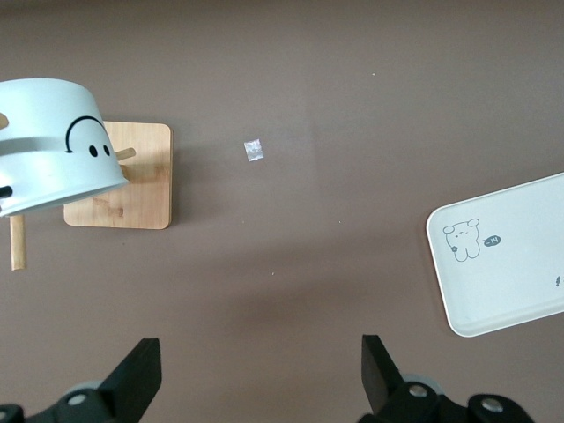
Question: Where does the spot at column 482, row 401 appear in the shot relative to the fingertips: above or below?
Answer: The spot at column 482, row 401 appears below the fingertips in the shot.

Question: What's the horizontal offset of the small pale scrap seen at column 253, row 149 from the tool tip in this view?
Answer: About 3.9 cm to the left.

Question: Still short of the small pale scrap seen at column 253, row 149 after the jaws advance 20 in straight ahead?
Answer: nope

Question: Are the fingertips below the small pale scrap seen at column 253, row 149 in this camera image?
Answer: Yep.

